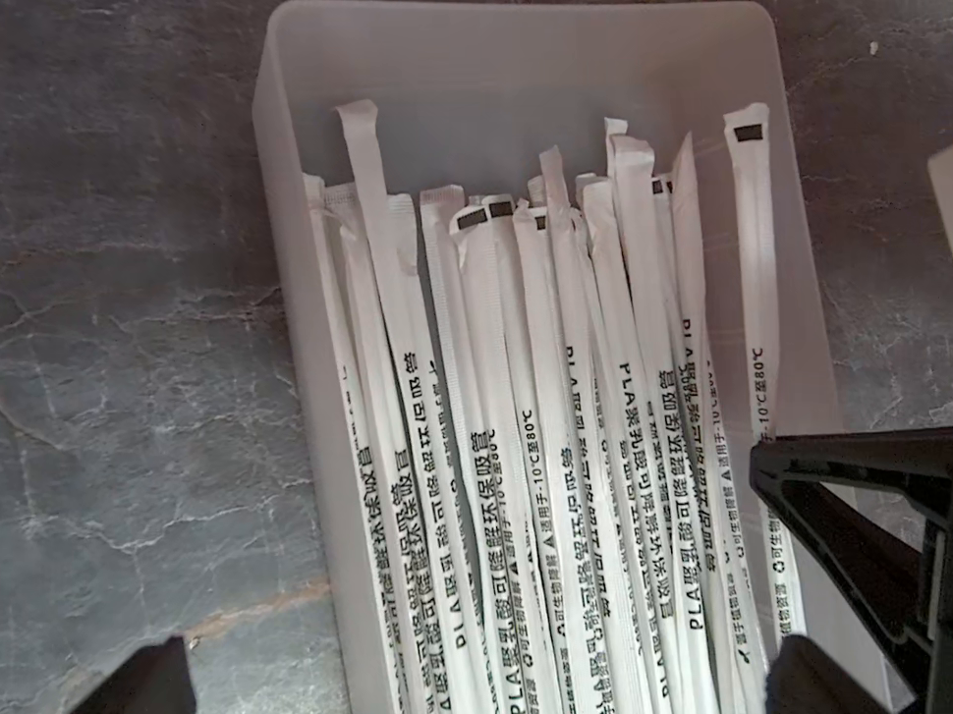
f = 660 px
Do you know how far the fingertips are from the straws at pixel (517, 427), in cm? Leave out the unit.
14
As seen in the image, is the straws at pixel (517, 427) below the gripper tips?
no
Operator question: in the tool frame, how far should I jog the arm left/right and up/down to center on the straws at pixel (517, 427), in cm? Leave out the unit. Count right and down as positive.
(2, 6)
